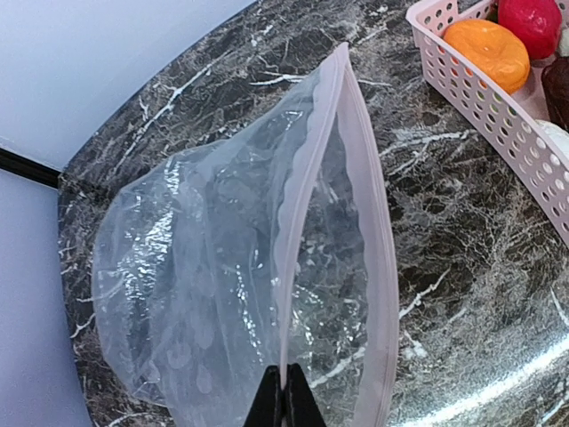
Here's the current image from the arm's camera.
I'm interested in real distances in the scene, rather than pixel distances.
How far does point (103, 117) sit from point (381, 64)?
About 50.7 centimetres.
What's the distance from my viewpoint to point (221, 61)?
It's 39.2 centimetres away.
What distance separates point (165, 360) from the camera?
31.0 centimetres or so.
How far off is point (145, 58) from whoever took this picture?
It's about 44.7 centimetres away.
